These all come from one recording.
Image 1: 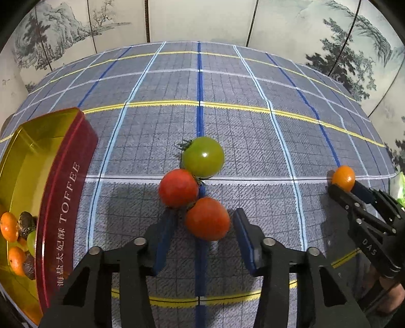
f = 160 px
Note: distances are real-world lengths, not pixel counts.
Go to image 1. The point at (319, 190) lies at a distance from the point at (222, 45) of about 0.440 metres.
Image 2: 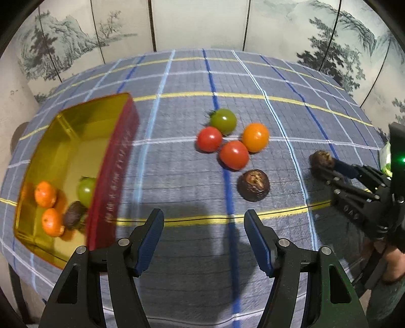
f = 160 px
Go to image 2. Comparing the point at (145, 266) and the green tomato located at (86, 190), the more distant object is the green tomato located at (86, 190).
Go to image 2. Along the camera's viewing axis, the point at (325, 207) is 0.157 metres out.
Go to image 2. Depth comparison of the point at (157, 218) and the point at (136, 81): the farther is the point at (136, 81).
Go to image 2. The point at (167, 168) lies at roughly 0.182 metres from the camera.
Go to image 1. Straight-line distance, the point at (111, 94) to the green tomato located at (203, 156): 0.204 metres.
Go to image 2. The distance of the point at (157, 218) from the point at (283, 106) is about 0.294 metres.
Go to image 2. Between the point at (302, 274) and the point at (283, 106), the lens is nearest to the point at (302, 274).
